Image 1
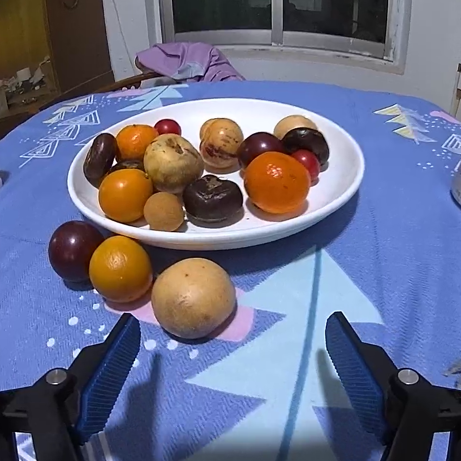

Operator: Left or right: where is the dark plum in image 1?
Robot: Left
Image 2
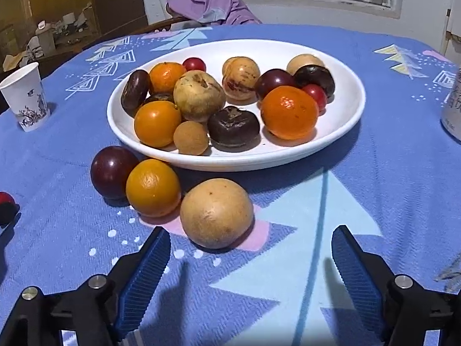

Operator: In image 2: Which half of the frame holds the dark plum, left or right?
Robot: Left
